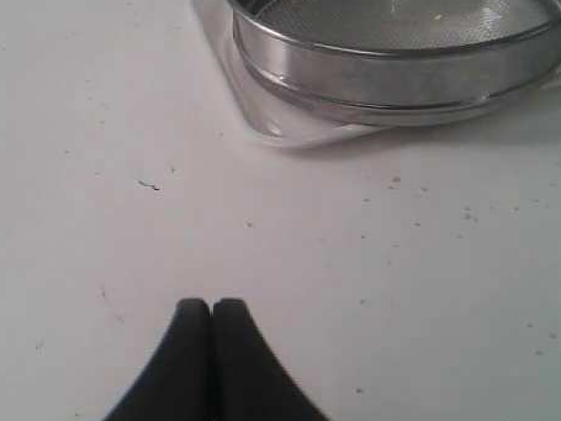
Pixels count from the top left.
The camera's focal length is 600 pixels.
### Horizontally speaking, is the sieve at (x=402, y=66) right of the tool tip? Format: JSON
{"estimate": true}

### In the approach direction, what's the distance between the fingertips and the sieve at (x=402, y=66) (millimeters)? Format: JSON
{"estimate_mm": 187}

